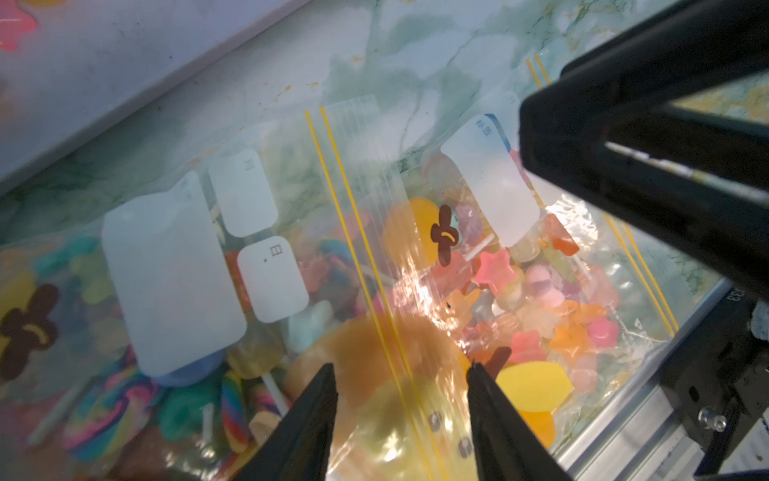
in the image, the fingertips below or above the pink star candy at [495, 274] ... Below
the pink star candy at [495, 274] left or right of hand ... Right
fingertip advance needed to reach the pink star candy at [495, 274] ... 4.8 centimeters
